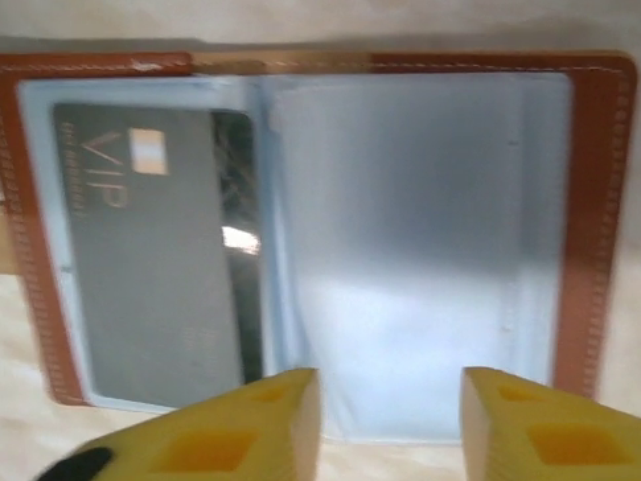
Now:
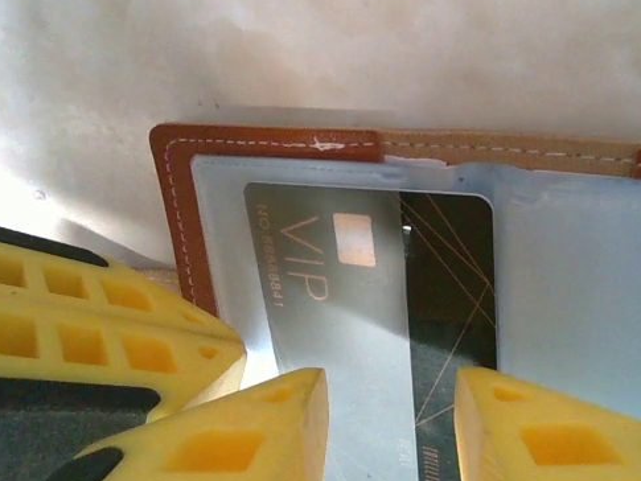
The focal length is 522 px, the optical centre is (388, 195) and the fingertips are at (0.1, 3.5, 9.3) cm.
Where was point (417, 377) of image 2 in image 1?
[211, 274]
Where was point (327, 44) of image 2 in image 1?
out of view
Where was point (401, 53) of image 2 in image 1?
out of view
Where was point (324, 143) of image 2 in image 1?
[143, 64]
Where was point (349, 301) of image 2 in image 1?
[145, 208]
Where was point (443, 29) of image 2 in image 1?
out of view
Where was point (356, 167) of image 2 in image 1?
[168, 83]
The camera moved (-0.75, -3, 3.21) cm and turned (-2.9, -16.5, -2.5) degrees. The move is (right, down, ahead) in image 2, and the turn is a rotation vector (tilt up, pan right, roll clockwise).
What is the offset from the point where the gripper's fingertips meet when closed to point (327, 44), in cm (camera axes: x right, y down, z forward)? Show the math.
In image 1: out of view, so can't triangulate
Depth ≈ 10.1 cm
Right of the camera = (x − centre x) × depth / focal length = (327 − 388) × 10.1 / 522 = -1.2 cm
Down from the camera = (y − centre y) × depth / focal length = (44 − 195) × 10.1 / 522 = -2.9 cm
From the fingertips = (right, down, depth) − fingertips = (-1.2, -2.9, 10.1) − (0.1, 3.5, 9.3) = (-1.3, -6.4, 0.8) cm
Between the fingers? no
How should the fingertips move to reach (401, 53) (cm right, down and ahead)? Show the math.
In image 1: out of view, so can't triangulate
Depth ≈ 9.6 cm
Right of the camera = (x − centre x) × depth / focal length = (401 − 388) × 9.6 / 522 = 0.2 cm
Down from the camera = (y − centre y) × depth / focal length = (53 − 195) × 9.6 / 522 = -2.6 cm
From the fingertips = (right, down, depth) − fingertips = (0.2, -2.6, 9.6) − (0.1, 3.5, 9.3) = (0.1, -6.1, 0.3) cm
Between the fingers? no
